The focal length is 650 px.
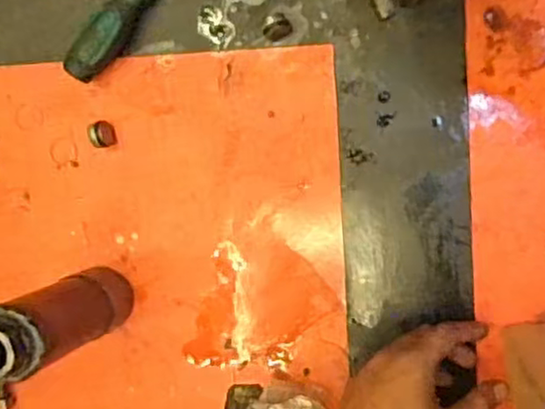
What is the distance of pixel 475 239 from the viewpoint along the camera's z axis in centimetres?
49.8

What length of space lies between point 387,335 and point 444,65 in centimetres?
21.9

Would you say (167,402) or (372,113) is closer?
(372,113)

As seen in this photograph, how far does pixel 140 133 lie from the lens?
0.55 meters

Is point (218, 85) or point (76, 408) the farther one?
point (76, 408)

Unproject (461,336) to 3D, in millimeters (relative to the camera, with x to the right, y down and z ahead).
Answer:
(141, 98, 466)

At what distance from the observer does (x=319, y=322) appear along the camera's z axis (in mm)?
528

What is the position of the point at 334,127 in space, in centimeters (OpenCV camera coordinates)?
(5.1, -6.0, 51.1)

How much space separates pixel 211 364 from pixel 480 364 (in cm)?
22.2

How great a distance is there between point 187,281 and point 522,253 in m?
0.27

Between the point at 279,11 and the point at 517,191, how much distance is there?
231mm

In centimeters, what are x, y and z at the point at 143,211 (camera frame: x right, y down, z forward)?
(-10.3, 0.7, 55.5)

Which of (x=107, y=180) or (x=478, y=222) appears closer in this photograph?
(x=478, y=222)

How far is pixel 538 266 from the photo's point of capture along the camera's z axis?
0.49 meters

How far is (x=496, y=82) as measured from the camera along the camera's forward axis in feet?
1.59

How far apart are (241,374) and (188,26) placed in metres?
0.28

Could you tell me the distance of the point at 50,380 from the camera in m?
0.59

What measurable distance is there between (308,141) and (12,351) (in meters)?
0.25

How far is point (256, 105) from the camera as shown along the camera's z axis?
0.53 metres

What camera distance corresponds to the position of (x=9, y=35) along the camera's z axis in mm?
558

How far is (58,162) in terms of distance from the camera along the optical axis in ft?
1.84
